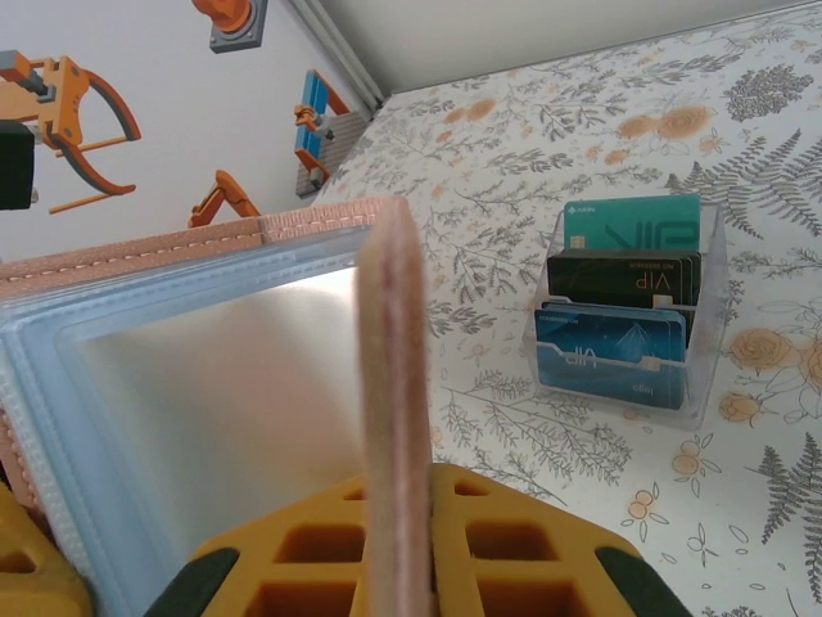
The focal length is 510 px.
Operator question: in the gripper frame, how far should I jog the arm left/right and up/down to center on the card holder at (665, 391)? right: 14.7 cm and down: 10.1 cm
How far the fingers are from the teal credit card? 27.9 cm
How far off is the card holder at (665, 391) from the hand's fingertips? 24.8 cm
